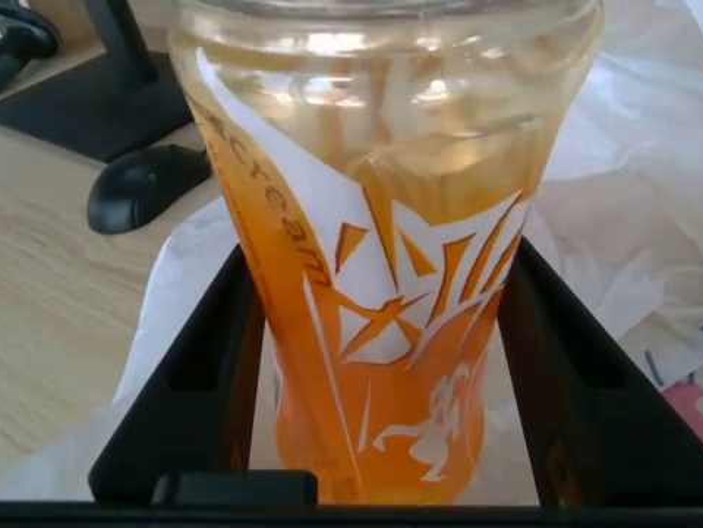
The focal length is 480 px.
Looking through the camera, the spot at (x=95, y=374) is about 20.6 centimetres away.
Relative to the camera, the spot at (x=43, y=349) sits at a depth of 21.9 centimetres.
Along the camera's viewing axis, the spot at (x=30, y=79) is 50.2 centimetres out.
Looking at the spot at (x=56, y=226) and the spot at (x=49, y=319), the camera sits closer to the spot at (x=49, y=319).
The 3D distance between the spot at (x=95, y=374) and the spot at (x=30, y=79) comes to 44.9 centimetres.
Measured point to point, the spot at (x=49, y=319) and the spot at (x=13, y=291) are 3.7 centimetres apart.
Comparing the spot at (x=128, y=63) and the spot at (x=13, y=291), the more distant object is the spot at (x=128, y=63).
